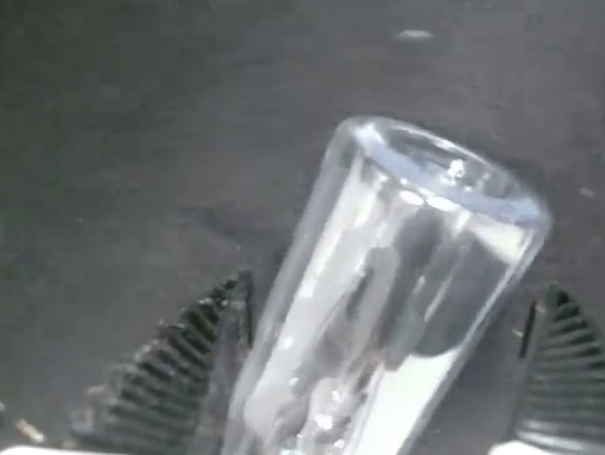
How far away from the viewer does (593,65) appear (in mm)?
105

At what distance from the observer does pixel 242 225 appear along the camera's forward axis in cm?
12.5

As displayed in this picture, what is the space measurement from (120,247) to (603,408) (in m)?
0.10

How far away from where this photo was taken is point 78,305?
137mm

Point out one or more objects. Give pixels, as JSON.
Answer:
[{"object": "clear bottle", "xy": [397, 287]}]

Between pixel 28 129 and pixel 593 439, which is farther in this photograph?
pixel 28 129

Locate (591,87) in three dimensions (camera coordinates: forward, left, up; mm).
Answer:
(107, -57, 28)

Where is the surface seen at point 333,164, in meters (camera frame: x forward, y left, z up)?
(0.115, -0.007, 0.013)

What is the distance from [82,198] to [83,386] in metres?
0.06

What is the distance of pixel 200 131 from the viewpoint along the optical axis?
116 millimetres

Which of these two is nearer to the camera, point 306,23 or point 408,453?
point 306,23

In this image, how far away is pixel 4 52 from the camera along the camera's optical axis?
0.11 metres

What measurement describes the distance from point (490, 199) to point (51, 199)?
0.316 ft

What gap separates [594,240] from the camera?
4.78 inches

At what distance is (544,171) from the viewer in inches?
4.54

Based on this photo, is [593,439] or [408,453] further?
[408,453]

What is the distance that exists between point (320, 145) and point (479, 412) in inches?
3.22

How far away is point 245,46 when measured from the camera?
107 millimetres
